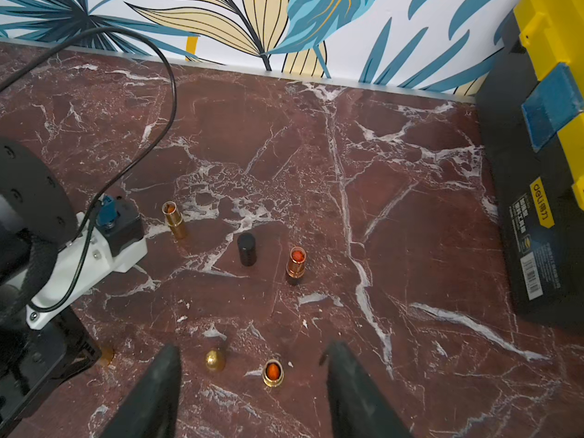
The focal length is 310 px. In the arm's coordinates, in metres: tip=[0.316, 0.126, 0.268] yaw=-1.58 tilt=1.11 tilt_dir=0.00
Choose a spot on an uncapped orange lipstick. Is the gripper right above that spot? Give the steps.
Uncapped orange lipstick: at (273, 373)
Where the gripper would land: (259, 411)
Gap right in the picture ≈ 0.013 m
Gap up in the picture ≈ 0.023 m
Picture right, in the arm's axes = (cos(yaw), sin(yaw)) = (cos(-1.58), sin(-1.58)) = (-0.009, -1.000)
Picture up, in the arm's axes = (-sin(yaw), cos(yaw)) = (1.000, -0.009)
Move = gap right · picture right + gap up · picture up = 0.013 · (-0.009, -1.000) + 0.023 · (1.000, -0.009) = (0.023, -0.013) m
New position = tip + move = (0.316, 0.126) + (0.023, -0.013) = (0.339, 0.113) m
Distance to move = √(0.023² + (-0.013)²) = 0.026 m
Lined up (within 0.02 m)? 0.026 ≥ 0.02, so no
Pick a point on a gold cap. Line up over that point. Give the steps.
Gold cap: at (214, 358)
Where the gripper would land: (259, 411)
Gap right in the picture ≈ -0.041 m
Gap up in the picture ≈ 0.036 m
Picture right, in the arm's axes = (cos(yaw), sin(yaw)) = (cos(-1.58), sin(-1.58)) = (-0.009, -1.000)
Picture up, in the arm's axes = (-sin(yaw), cos(yaw)) = (1.000, -0.009)
Move = gap right · picture right + gap up · picture up = -0.041 · (-0.009, -1.000) + 0.036 · (1.000, -0.009) = (0.036, 0.041) m
New position = tip + move = (0.316, 0.126) + (0.036, 0.041) = (0.352, 0.167) m
Distance to move = √(0.036² + 0.041²) = 0.055 m
Lined up to begin with (within 0.02 m)? 0.055 ≥ 0.02, so no
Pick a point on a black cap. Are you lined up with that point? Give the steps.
Black cap: at (248, 249)
Where the gripper would land: (259, 411)
Gap right in the picture ≈ -0.011 m
Gap up in the picture ≈ 0.133 m
Picture right, in the arm's axes = (cos(yaw), sin(yaw)) = (cos(-1.58), sin(-1.58)) = (-0.009, -1.000)
Picture up, in the arm's axes = (-sin(yaw), cos(yaw)) = (1.000, -0.009)
Move = gap right · picture right + gap up · picture up = -0.011 · (-0.009, -1.000) + 0.133 · (1.000, -0.009) = (0.133, 0.010) m
New position = tip + move = (0.316, 0.126) + (0.133, 0.010) = (0.449, 0.136) m
Distance to move = √(0.133² + 0.010²) = 0.133 m
Lined up (within 0.02 m)? 0.133 ≥ 0.02, so no
